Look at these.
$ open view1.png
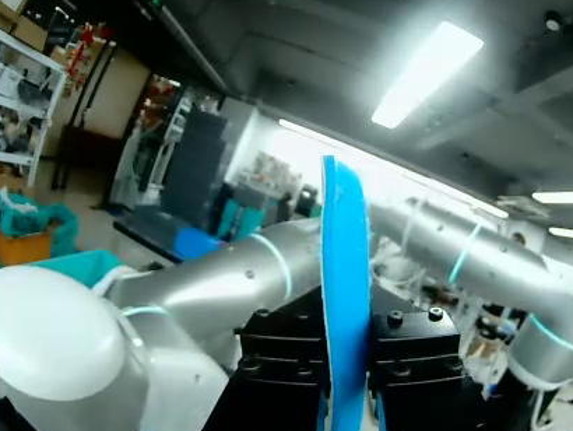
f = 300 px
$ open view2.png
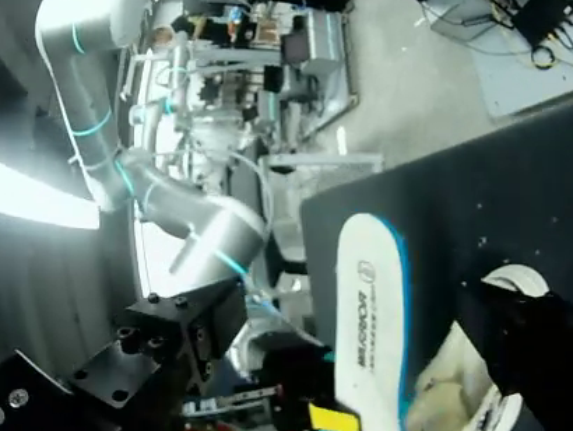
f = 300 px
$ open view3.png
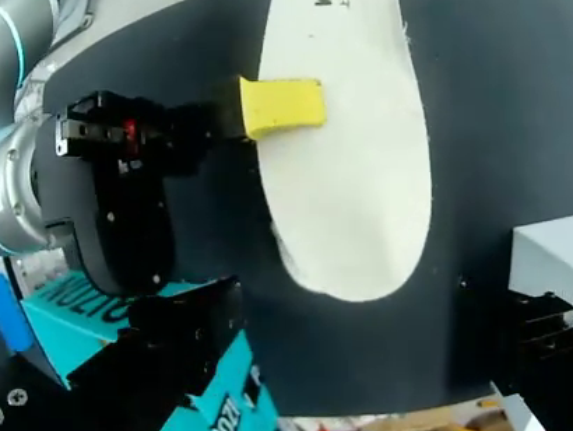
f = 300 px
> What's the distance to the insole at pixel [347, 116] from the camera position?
Around 0.13 m.
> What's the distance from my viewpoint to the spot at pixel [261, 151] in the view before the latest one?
1.40 m, roughly.
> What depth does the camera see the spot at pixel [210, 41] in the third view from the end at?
3.70 m.
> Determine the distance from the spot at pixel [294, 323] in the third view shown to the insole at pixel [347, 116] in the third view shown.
The distance is about 0.32 m.
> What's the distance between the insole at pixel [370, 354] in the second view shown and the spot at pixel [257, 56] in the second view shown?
Around 2.23 m, point to point.
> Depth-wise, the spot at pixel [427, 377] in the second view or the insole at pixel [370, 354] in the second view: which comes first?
Looks like the insole at pixel [370, 354] in the second view.
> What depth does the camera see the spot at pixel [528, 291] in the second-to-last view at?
That's 0.18 m.
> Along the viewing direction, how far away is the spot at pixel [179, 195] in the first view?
Looks like 1.88 m.
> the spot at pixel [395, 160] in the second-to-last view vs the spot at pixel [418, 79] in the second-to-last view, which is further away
The spot at pixel [395, 160] in the second-to-last view, I'd say.
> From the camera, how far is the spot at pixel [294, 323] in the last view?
The camera is 0.39 m from the spot at pixel [294, 323] in the last view.
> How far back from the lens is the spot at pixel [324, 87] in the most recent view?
0.13 m or so.
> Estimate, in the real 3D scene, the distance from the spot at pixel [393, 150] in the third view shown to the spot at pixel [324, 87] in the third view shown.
Somewhere around 0.05 m.
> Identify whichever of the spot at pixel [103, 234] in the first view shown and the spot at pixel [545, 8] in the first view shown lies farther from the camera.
The farther one is the spot at pixel [103, 234] in the first view shown.
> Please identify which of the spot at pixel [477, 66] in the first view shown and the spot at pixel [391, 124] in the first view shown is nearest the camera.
The spot at pixel [477, 66] in the first view shown.
